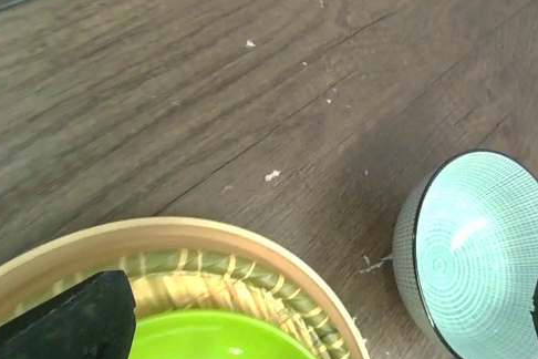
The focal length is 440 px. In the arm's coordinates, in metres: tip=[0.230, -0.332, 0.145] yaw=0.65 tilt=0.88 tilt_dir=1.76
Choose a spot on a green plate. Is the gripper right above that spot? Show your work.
Green plate: pixel (189, 354)
Spot straight below the gripper: (214, 291)
Offset right in the picture ≈ -0.008 m
Offset up in the picture ≈ -0.024 m
Picture right, in the arm's axes = (cos(yaw), sin(yaw)) = (cos(0.65), sin(0.65)) = (0.796, 0.605)
Picture up, in the arm's axes = (-sin(yaw), cos(yaw)) = (-0.605, 0.796)
Move = offset right × picture right + offset up × picture up = -0.008 × (0.796, 0.605) + (-0.024) × (-0.605, 0.796) = (0.008, -0.024) m
New position = tip + move = (0.230, -0.332) + (0.008, -0.024) = (0.238, -0.356) m
Length of the move = √(0.008² + (-0.024)²) = 0.025 m
Lined up (within 0.02 m)? 0.025 ≥ 0.02, so no
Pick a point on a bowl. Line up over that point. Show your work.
Bowl: pixel (477, 227)
Spot straight below the gripper: (214, 291)
Offset right in the picture ≈ 0.164 m
Offset up in the picture ≈ 0.035 m
Picture right, in the arm's axes = (cos(yaw), sin(yaw)) = (cos(0.65), sin(0.65)) = (0.796, 0.605)
Picture up, in the arm's axes = (-sin(yaw), cos(yaw)) = (-0.605, 0.796)
Move = offset right × picture right + offset up × picture up = 0.164 × (0.796, 0.605) + 0.035 × (-0.605, 0.796) = (0.109, 0.127) m
New position = tip + move = (0.230, -0.332) + (0.109, 0.127) = (0.339, -0.205) m
Length of the move = √(0.109² + 0.127²) = 0.167 m
Lined up before the move (within 0.02 m)? 0.167 ≥ 0.02, so no
